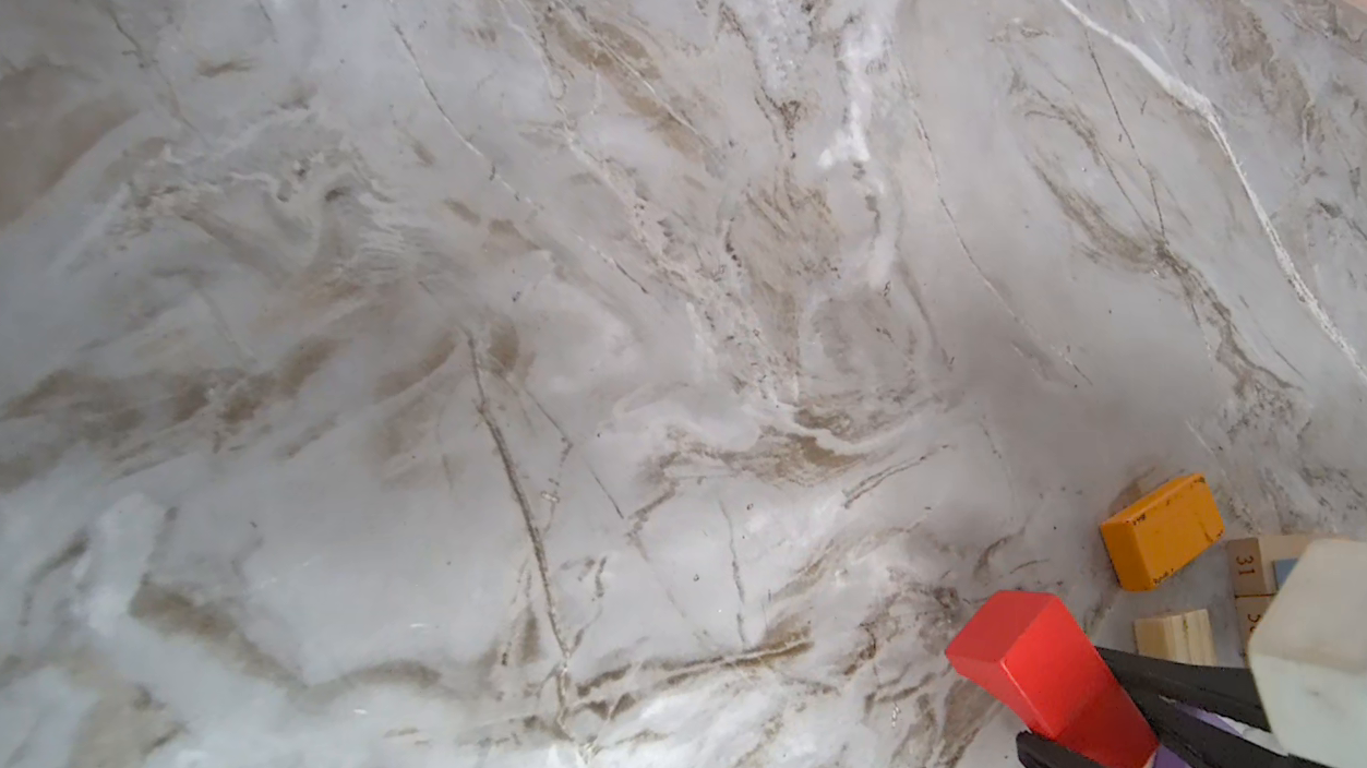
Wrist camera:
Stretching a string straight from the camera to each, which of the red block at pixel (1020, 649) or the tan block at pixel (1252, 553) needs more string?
the tan block

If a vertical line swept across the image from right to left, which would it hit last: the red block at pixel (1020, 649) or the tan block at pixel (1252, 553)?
the red block

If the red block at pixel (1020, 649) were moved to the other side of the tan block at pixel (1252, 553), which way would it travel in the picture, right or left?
right

